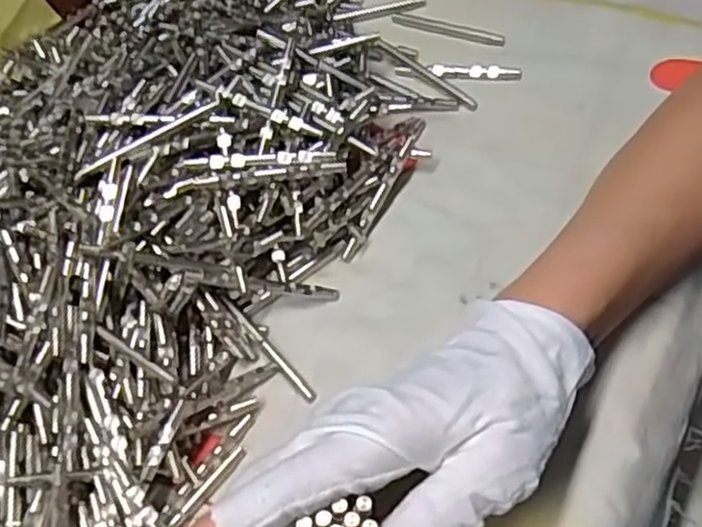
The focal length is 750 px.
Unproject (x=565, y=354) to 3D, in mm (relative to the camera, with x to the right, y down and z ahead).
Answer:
(77, 33, 264)

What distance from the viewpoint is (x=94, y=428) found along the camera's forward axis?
30.2cm

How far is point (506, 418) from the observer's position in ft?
0.777

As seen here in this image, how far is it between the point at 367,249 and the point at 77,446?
0.498 ft

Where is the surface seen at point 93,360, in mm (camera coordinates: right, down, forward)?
(-105, 40, 312)

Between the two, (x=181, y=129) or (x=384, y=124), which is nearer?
(x=181, y=129)

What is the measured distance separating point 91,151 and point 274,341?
122 mm

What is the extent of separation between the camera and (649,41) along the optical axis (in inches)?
15.63

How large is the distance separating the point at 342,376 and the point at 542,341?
98 mm

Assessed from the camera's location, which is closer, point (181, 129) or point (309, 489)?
point (309, 489)

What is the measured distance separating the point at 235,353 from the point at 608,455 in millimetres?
162

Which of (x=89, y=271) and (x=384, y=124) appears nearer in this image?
(x=89, y=271)

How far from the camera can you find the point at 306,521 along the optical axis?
0.753 ft

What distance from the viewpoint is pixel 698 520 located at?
1.200 feet

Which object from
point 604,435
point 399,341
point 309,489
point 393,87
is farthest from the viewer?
point 393,87

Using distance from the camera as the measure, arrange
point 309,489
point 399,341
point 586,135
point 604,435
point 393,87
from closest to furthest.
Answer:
point 309,489 → point 604,435 → point 399,341 → point 586,135 → point 393,87

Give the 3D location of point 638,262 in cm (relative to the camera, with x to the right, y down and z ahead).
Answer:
(11.0, -0.1, 28.1)

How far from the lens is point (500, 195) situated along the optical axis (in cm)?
36.0

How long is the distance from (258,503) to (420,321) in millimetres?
131

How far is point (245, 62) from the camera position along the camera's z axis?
37.7 centimetres

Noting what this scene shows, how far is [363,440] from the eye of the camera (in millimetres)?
233

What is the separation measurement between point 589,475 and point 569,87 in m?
0.205

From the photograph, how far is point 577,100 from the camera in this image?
0.381 meters
